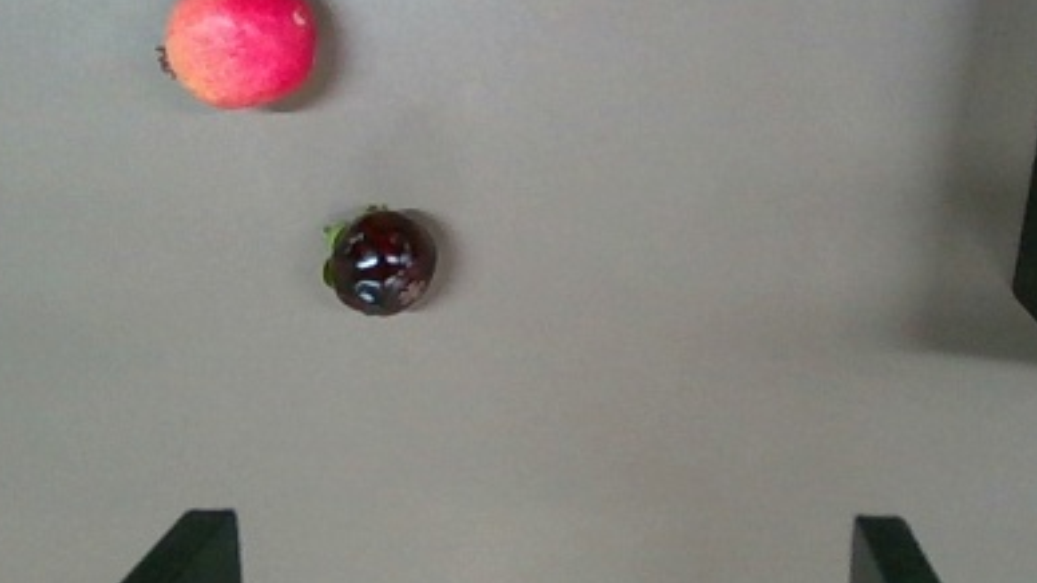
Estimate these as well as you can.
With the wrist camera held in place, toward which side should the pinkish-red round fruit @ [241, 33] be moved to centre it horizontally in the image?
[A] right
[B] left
[A]
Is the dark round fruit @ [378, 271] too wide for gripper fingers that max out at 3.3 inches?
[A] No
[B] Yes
[A]
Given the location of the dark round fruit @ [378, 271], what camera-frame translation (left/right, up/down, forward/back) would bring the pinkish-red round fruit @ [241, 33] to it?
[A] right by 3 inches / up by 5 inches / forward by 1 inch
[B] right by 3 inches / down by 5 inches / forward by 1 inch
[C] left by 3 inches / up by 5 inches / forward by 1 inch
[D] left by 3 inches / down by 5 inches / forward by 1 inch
[B]
